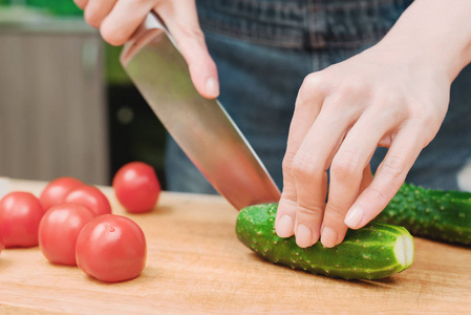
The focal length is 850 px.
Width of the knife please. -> Roughly 5 cm.
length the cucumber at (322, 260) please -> Roughly 12 cm.
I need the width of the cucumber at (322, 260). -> Roughly 3 cm.
